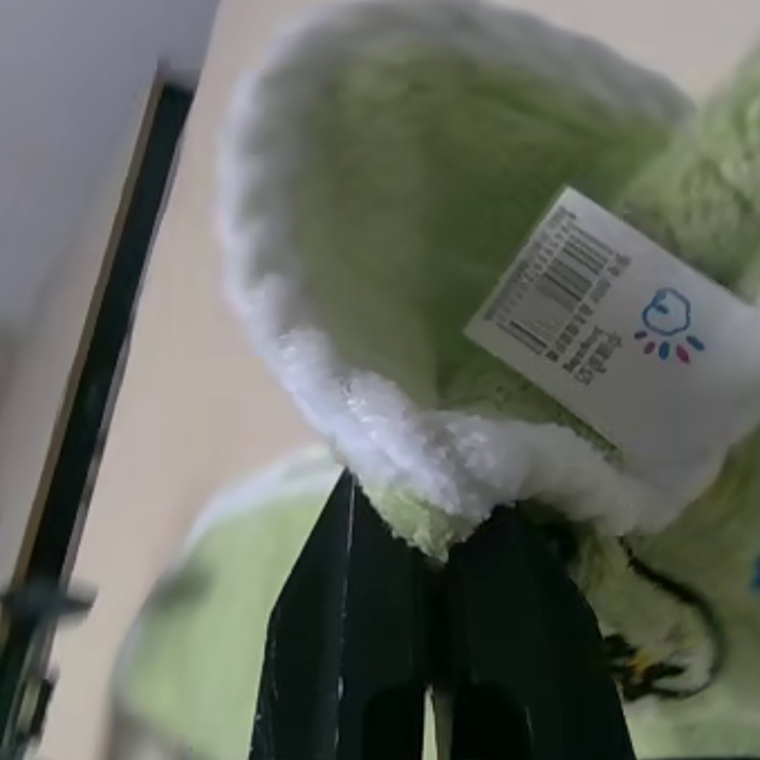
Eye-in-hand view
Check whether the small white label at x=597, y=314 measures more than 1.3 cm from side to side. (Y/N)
Y
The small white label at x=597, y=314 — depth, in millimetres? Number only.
120
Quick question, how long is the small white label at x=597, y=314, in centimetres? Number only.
3.7
